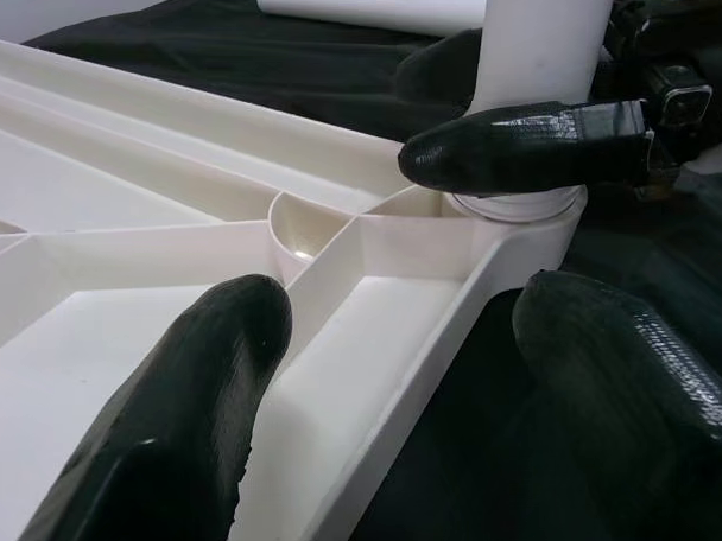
Guess how far the surface at (116, 236) is from the lens.
Approx. 17.3 cm.
The surface at (489, 412) or the surface at (106, 192), which one's closer?
The surface at (489, 412).
Depth estimate for the surface at (276, 215), please.
Approx. 17.5 cm.
Need to know if the surface at (521, 324) is further from the camera than the surface at (62, 336). Answer yes or no.
No.
Work out how far the surface at (473, 150) is from the camera's viewpoint.
Approx. 14.4 cm.
Measure the straight-line distance from the surface at (489, 412) to the surface at (521, 324).
Approx. 5.4 cm.
